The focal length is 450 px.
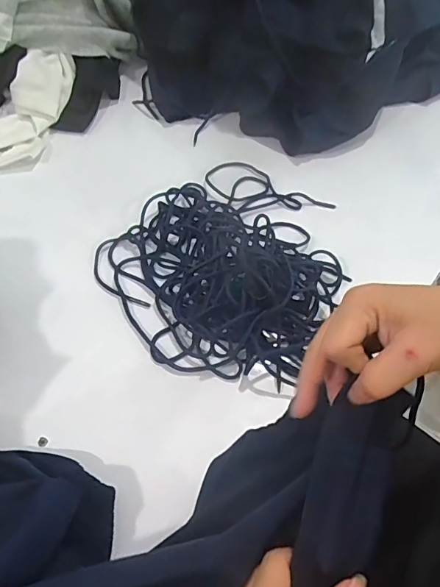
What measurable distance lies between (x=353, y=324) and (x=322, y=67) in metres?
0.571

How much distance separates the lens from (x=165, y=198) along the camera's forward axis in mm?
603

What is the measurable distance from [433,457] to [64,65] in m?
0.729

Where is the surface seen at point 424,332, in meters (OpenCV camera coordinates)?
(0.126, 0.024, 0.276)

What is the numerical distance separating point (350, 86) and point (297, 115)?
0.104m

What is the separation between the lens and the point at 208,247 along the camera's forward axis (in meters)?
0.565

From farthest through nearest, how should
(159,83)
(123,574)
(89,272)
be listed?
(159,83) → (89,272) → (123,574)

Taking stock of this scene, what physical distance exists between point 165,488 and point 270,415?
0.419 feet

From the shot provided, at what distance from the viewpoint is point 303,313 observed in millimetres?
531

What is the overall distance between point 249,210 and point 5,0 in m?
0.445

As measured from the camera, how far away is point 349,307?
286mm

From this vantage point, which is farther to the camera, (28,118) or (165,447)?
(28,118)

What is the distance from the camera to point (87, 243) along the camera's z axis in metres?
0.579

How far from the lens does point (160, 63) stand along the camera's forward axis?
74.0 cm

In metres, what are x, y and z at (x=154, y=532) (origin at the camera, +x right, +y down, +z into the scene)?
(-0.059, 0.215, 0.404)

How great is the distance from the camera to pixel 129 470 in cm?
43.1

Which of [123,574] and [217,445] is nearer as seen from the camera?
[123,574]

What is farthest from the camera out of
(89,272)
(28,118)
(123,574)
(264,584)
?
(28,118)

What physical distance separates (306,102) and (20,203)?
444 millimetres

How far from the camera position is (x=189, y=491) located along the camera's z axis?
16.87 inches

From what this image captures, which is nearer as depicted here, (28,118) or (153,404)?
(153,404)

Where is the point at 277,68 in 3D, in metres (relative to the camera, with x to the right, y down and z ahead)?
(0.086, -0.337, 0.672)

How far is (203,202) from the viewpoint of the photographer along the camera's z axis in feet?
2.010
